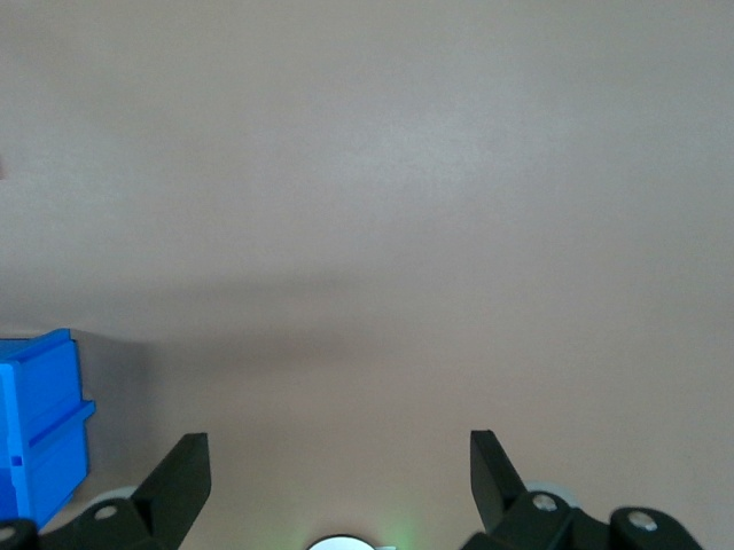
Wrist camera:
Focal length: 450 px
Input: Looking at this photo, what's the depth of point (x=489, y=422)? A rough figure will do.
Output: The depth is 71cm.
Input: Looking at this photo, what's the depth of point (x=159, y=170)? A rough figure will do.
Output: The depth is 63cm.
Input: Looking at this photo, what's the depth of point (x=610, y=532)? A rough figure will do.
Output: The depth is 10cm.
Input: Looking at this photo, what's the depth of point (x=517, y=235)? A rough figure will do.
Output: The depth is 66cm.
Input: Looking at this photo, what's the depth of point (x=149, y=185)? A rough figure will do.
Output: The depth is 63cm.
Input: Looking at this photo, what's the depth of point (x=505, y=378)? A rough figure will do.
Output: The depth is 69cm.
